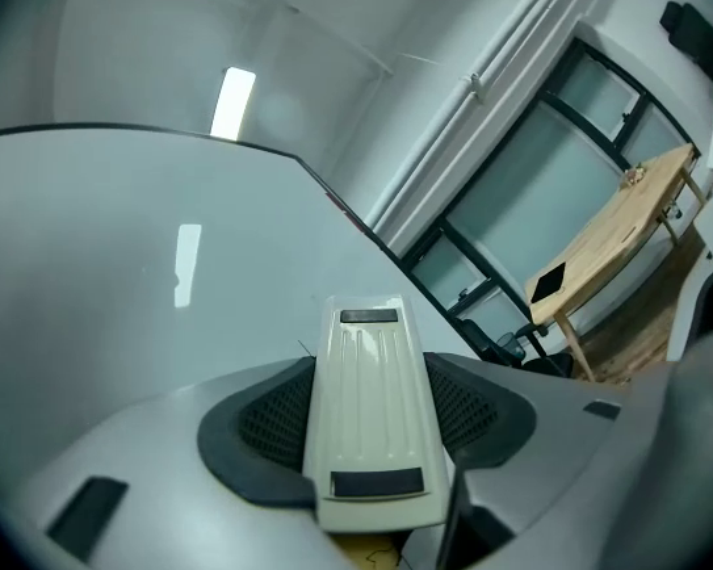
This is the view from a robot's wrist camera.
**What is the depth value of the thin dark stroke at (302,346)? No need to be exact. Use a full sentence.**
From where the picture was taken, the thin dark stroke at (302,346) is about 0.15 m away.

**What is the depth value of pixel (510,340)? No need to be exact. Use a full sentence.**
From where the picture was taken, pixel (510,340) is about 1.73 m away.

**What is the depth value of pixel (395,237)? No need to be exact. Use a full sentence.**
From where the picture was taken, pixel (395,237) is about 2.12 m away.

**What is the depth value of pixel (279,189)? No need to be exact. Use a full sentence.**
From where the picture was taken, pixel (279,189) is about 0.29 m away.

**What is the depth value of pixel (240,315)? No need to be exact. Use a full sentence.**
From where the picture was taken, pixel (240,315) is about 0.14 m away.

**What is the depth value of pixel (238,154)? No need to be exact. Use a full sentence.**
From where the picture was taken, pixel (238,154) is about 0.30 m away.

